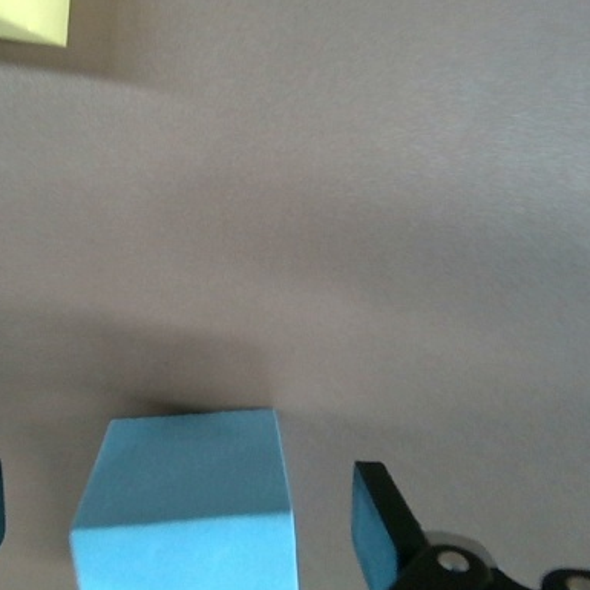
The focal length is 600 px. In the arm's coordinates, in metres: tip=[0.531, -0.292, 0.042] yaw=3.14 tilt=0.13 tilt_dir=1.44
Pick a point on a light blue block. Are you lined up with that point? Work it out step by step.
Light blue block: at (184, 524)
Going straight down, the gripper lands at: (178, 484)
Gap right in the picture ≈ 0.003 m
Gap up in the picture ≈ -0.004 m
Picture right, in the arm's axes = (cos(yaw), sin(yaw)) = (cos(3.14), sin(3.14)) = (-1.000, 0.002)
Picture up, in the arm's axes = (-sin(yaw), cos(yaw)) = (-0.002, -1.000)
Move = gap right × picture right + gap up × picture up = 0.003 × (-1.000, 0.002) + (-0.004) × (-0.002, -1.000) = (-0.003, 0.004) m
Target = tip + move = (0.531, -0.292) + (-0.003, 0.004) = (0.528, -0.288) m
Distance to move = √((-0.003)² + 0.004²) = 0.005 m
Lined up (within 0.02 m)? 0.005 < 0.02, so yes
